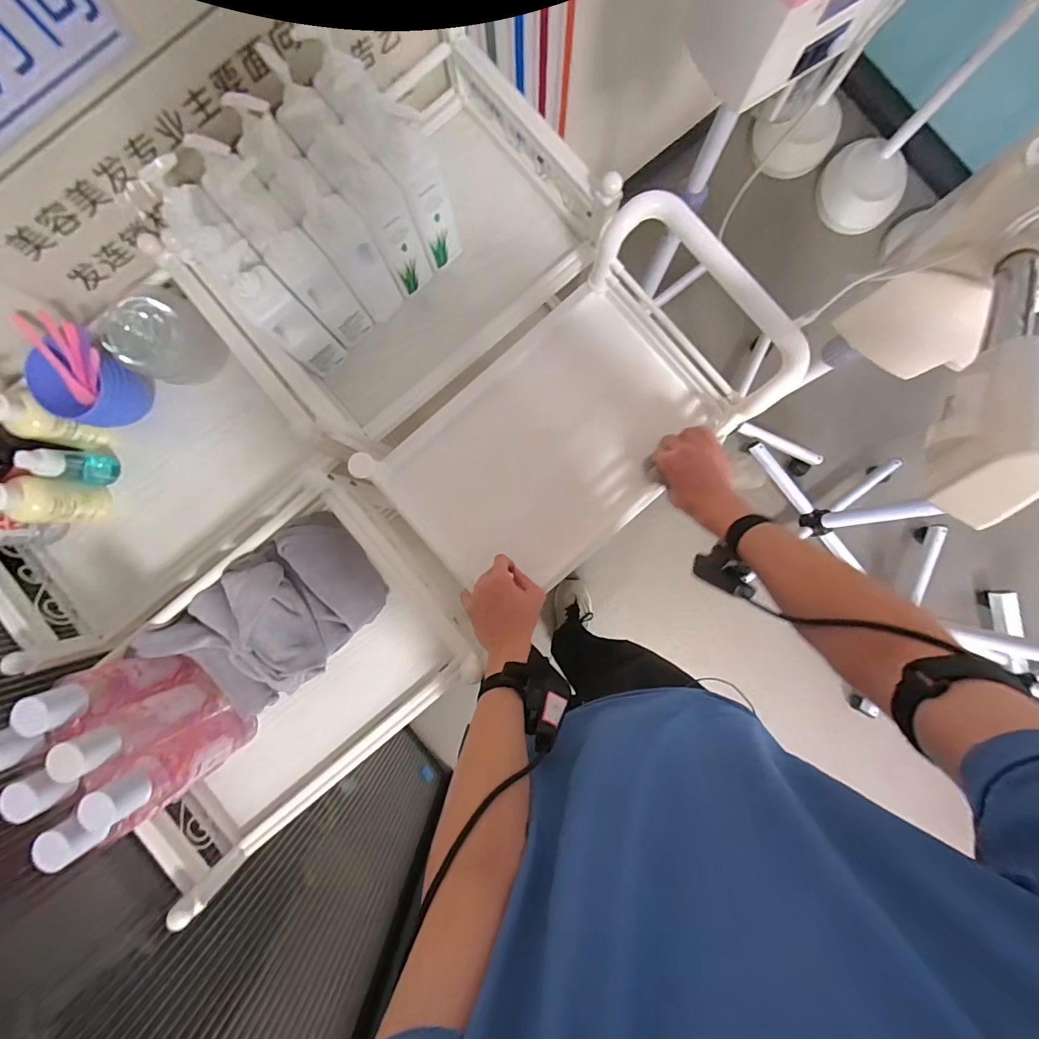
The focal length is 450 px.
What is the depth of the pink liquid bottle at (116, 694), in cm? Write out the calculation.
Opposite edges: (13, 731), (194, 662)
True span ≈ 24.6 cm
Apparent span = √((194 - 13)² + (731 - 662)²) = 194 px
Depth = focal length × true span / apparent span = 450 × 24.6 / 194 = 57.1 cm
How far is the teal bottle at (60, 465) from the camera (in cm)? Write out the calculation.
Opposite edges: (13, 455), (121, 473)
True span ≈ 15.4 cm
Apparent span = √((121 - 13)² + (473 - 455)²) = 109 px
Depth = focal length × true span / apparent span = 450 × 15.4 / 109 = 63.6 cm
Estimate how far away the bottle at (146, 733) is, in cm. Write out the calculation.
Opposite edges: (44, 770), (211, 682)
True span ≈ 24.0 cm
Apparent span = √((211 - 44)² + (770 - 682)²) = 189 px
Depth = focal length × true span / apparent span = 450 × 24.0 / 189 = 57.1 cm
